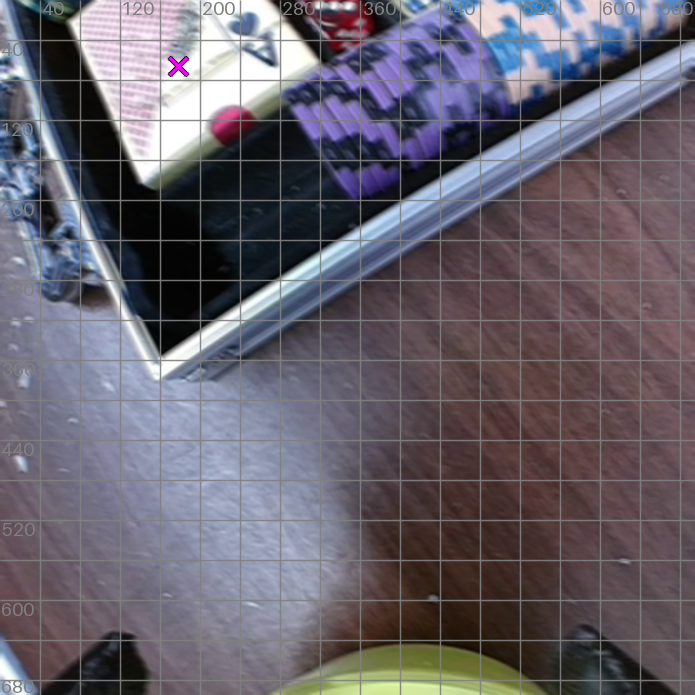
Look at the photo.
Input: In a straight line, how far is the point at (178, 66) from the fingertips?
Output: Around 17.1 centimeters
